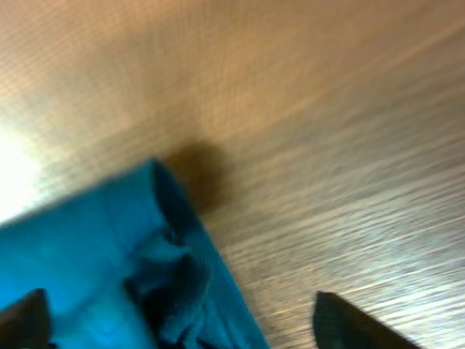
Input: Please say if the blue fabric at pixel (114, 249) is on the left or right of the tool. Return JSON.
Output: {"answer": "left"}
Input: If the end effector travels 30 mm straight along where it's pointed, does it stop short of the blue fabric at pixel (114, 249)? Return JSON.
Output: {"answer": true}
